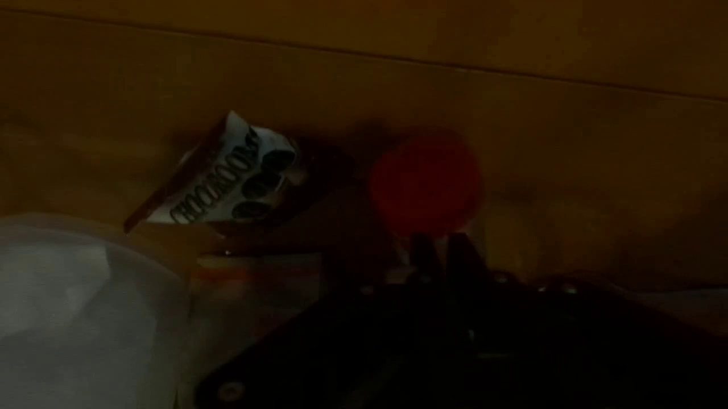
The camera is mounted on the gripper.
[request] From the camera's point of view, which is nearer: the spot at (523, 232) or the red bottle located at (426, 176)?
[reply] red bottle located at (426, 176)
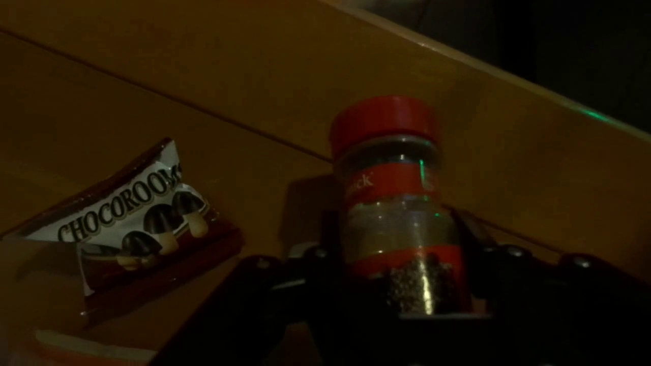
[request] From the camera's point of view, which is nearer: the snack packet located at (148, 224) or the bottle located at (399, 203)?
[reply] bottle
